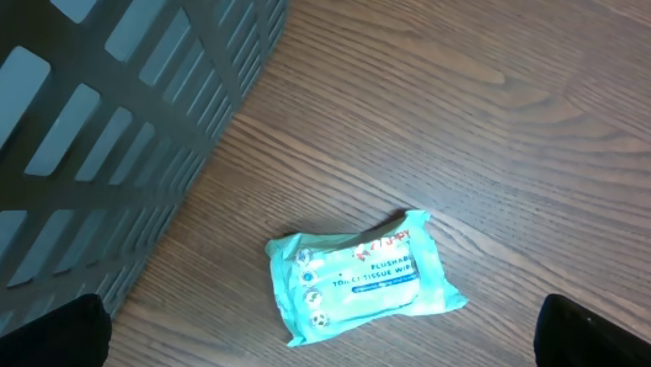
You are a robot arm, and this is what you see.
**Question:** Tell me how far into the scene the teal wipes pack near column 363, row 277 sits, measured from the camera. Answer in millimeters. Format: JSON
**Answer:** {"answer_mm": 276}

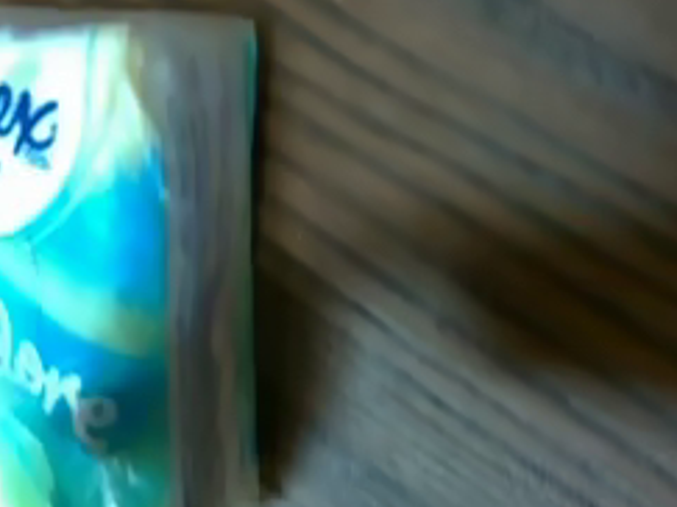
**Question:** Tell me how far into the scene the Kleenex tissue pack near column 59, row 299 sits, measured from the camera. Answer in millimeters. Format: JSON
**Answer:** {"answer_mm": 97}

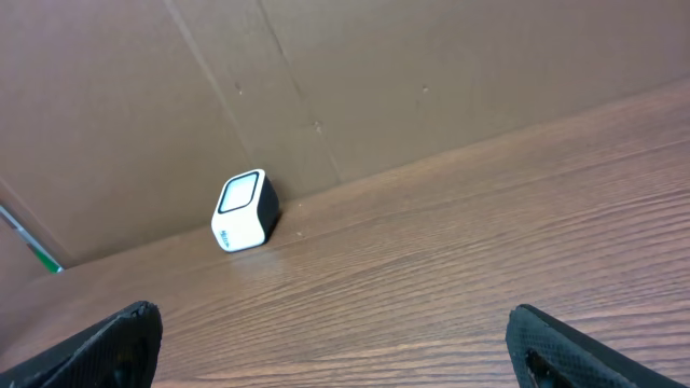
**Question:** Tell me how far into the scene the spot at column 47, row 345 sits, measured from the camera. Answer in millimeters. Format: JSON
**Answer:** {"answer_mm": 558}

